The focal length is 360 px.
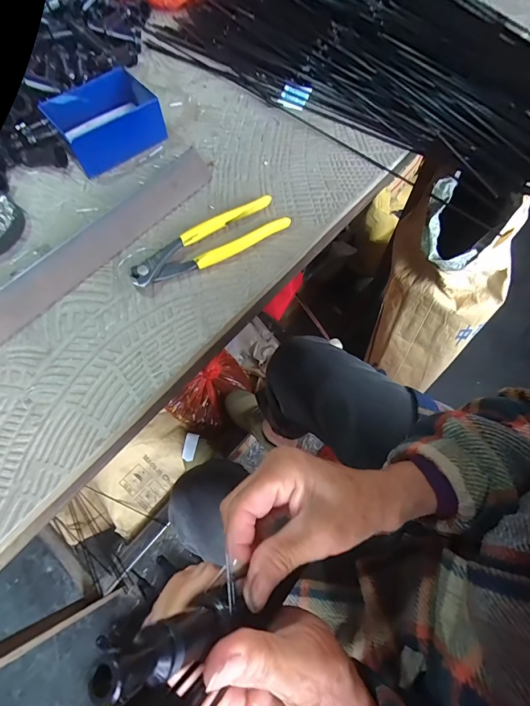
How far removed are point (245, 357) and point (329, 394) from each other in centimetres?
69.9

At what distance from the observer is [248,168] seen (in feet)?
1.35

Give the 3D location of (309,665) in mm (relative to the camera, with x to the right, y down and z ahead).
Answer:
(20, 142, 162)

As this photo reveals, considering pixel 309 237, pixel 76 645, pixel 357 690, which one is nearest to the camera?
pixel 357 690

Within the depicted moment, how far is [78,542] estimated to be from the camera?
0.92 meters

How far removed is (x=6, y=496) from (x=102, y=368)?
4.60 inches

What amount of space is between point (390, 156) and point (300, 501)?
396mm

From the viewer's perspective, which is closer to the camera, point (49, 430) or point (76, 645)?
point (49, 430)

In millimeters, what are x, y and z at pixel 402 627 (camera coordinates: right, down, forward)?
(132, 264, 343)

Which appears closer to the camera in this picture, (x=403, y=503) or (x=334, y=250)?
(x=403, y=503)

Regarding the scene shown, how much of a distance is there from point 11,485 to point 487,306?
660 millimetres

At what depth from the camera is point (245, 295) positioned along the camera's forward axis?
33.9 cm

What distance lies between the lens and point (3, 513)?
0.870 ft

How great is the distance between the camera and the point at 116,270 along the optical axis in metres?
0.35

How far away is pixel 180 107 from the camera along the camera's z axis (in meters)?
0.46

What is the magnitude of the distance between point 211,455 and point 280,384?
1.455 feet

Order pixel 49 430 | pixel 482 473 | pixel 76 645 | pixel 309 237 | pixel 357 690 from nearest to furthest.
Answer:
1. pixel 357 690
2. pixel 482 473
3. pixel 49 430
4. pixel 309 237
5. pixel 76 645

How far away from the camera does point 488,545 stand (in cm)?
23.4

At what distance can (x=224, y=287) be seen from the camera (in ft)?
1.13

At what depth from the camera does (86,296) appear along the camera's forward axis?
343mm

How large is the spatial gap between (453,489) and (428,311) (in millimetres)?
442

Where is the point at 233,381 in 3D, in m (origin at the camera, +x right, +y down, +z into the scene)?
(-0.091, 0.081, 1.030)

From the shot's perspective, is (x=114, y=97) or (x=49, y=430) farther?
(x=114, y=97)
